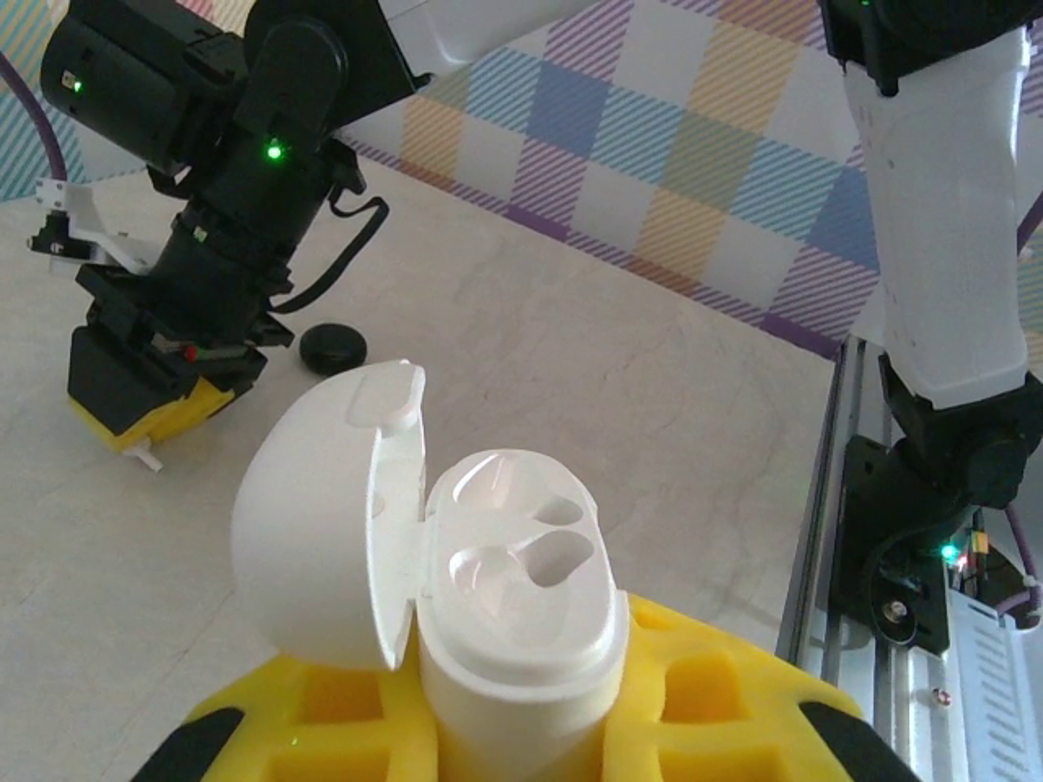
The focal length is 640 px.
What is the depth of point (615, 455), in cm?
46.9
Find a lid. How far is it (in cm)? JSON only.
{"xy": [318, 522], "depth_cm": 5.9}
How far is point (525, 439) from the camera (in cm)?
46.3
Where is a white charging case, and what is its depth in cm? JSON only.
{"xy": [522, 605], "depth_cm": 6.5}
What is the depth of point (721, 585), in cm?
39.6
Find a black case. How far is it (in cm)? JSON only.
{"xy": [338, 346], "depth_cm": 46.9}
